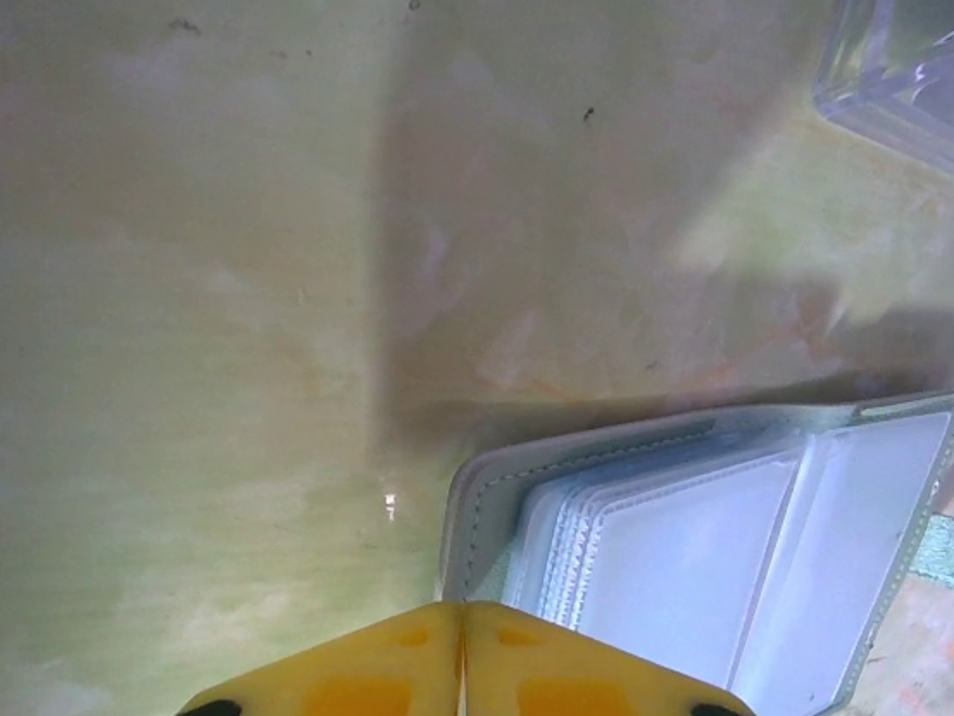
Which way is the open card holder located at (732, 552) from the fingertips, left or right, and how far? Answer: Right: 5.0 cm
